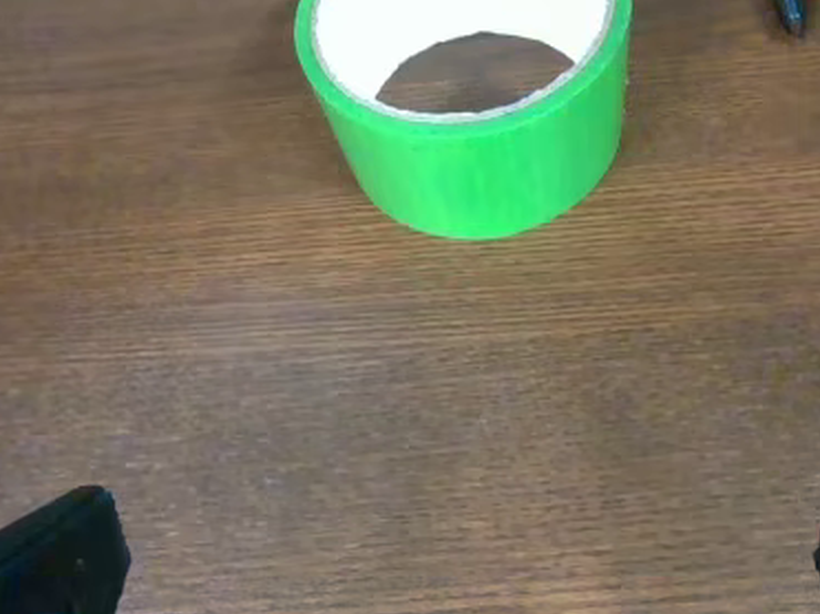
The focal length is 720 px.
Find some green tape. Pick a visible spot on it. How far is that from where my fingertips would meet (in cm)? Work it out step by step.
Where the fingertips would meet: pixel (474, 522), depth ~ 9.5 cm
Green tape: pixel (471, 175), depth ~ 18.3 cm
Forward = object depth - fingertip depth = 18.3 - 9.5 = 8.8 cm
Right of the fingertips ~ -0.2 cm
Down from the fingertips ~ -5.8 cm
Distance = sqrt(forward**2 + right**2 + down**2) = sqrt(8.8**2 + (-0.2)**2 + (-5.8)**2) = 10.5 cm
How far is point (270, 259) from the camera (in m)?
0.22
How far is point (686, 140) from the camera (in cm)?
21.9
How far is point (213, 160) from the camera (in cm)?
23.7
